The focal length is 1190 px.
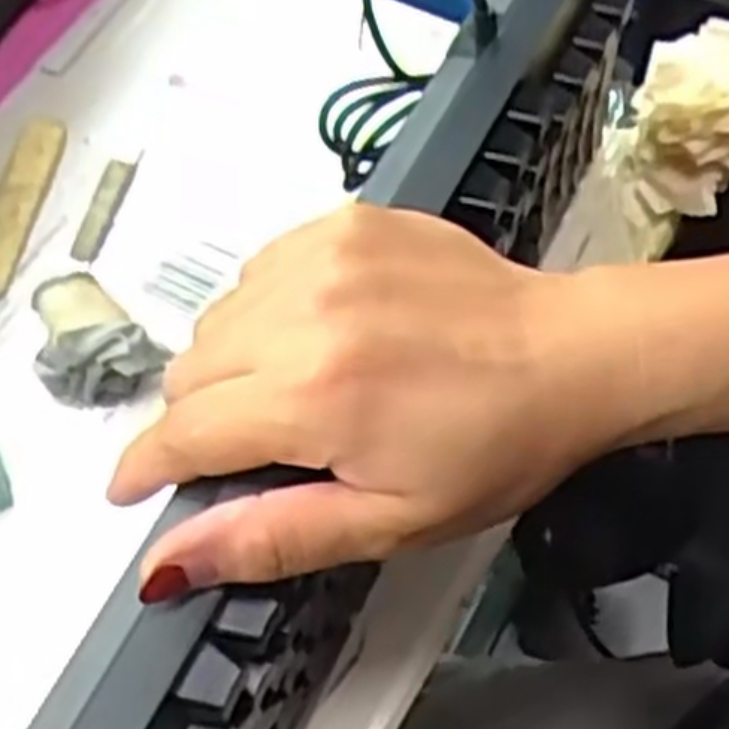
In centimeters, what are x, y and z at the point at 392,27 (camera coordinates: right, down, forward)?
(1.4, -16.9, 59.7)

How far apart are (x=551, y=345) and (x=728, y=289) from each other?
61mm

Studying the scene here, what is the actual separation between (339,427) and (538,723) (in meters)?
0.377

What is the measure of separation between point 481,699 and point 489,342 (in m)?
0.419

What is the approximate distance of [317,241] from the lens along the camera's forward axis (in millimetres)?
316

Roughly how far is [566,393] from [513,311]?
0.090 ft

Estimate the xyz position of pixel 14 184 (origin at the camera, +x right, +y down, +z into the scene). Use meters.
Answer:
(-0.154, -0.080, 0.540)

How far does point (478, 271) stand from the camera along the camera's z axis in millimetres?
325

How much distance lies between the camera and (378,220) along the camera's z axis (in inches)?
12.77

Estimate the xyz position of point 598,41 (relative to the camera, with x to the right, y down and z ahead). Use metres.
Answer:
(0.086, -0.120, 0.435)

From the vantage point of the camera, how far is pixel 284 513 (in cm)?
29.0

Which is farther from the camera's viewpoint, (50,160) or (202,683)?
(50,160)

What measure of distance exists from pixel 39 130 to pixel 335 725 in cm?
30.0

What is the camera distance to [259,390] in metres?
0.294

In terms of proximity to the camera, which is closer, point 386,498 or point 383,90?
point 386,498

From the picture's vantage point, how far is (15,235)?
52.5 centimetres

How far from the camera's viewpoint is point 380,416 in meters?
0.288

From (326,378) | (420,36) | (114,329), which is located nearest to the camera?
(326,378)

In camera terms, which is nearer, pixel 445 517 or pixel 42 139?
pixel 445 517

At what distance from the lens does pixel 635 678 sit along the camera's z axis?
0.597 m

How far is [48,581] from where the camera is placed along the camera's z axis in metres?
0.441

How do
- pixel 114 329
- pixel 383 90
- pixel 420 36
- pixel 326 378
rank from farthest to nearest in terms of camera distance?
pixel 420 36 → pixel 383 90 → pixel 114 329 → pixel 326 378

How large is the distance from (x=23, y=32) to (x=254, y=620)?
405mm
